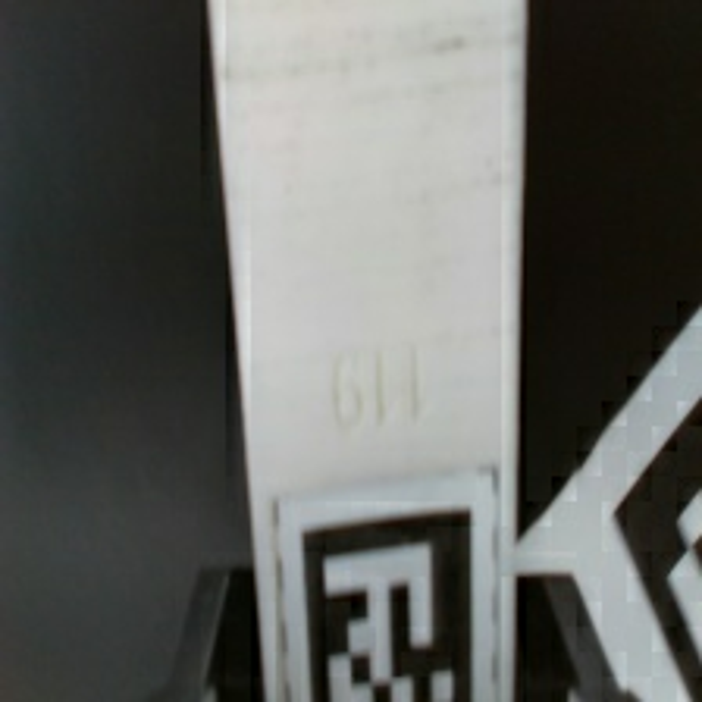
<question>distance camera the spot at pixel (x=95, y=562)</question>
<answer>Roughly 4.2 inches.</answer>
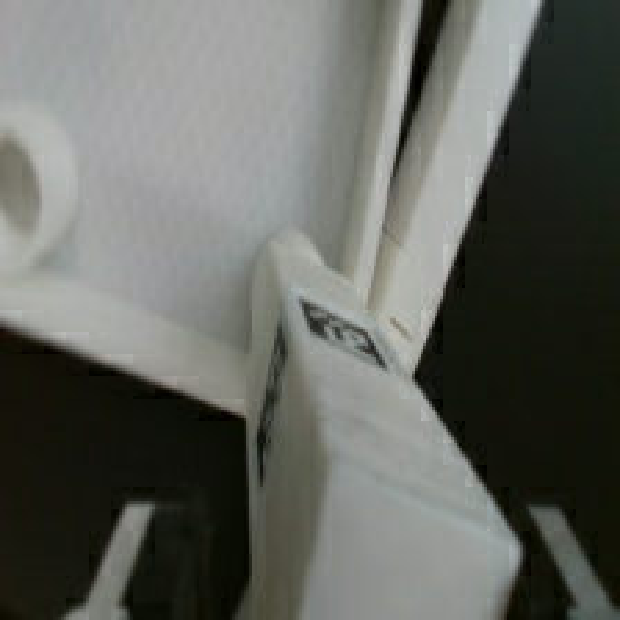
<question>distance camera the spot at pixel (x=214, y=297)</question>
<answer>Roughly 7.4 inches.</answer>
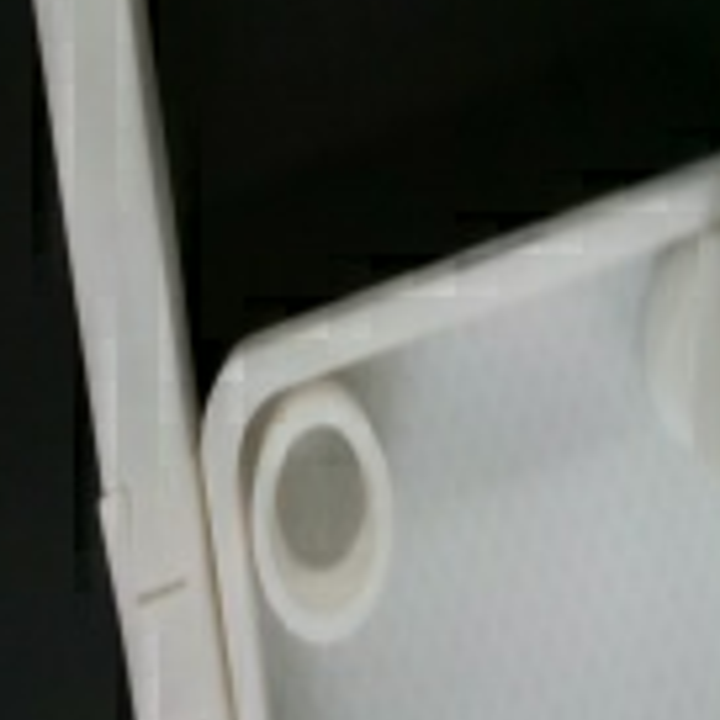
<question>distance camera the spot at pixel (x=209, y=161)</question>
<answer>Roughly 8.4 inches.</answer>
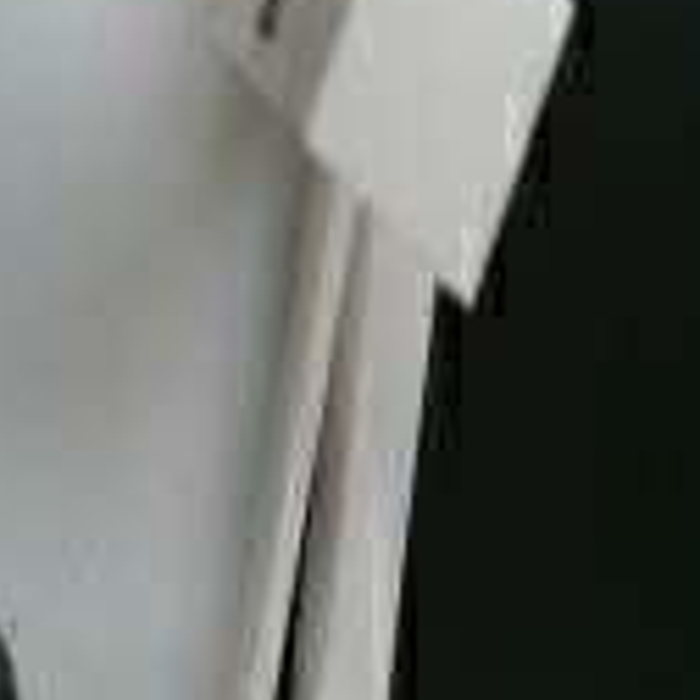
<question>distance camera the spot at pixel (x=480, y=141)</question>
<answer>Roughly 5.1 inches.</answer>
